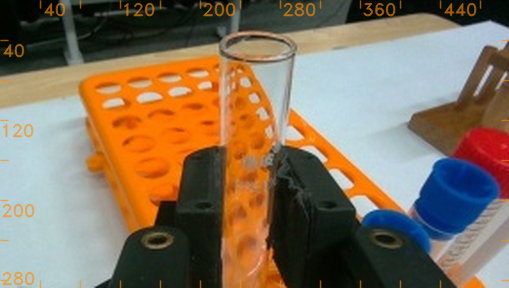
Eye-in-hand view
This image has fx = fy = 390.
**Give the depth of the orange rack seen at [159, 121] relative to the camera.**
23.8 cm

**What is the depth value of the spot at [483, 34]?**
57.4 cm

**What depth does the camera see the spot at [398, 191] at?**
28.8 cm

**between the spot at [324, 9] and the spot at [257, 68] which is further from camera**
the spot at [324, 9]

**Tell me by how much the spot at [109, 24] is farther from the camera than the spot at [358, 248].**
190.1 cm

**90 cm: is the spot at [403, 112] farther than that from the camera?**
nope

